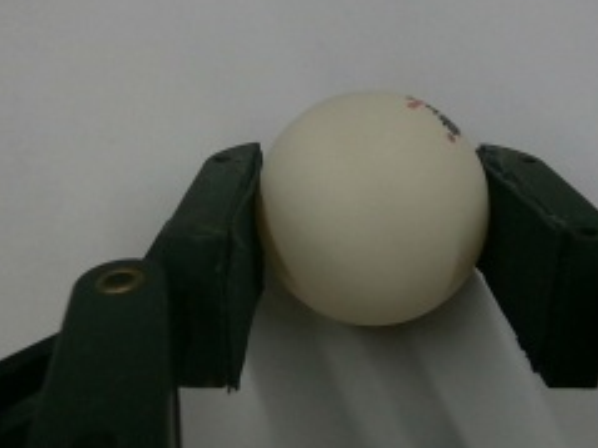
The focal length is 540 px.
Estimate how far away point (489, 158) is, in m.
0.091
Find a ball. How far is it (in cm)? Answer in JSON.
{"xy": [371, 206], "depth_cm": 7.6}
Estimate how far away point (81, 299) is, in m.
0.063
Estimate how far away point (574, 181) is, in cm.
12.0
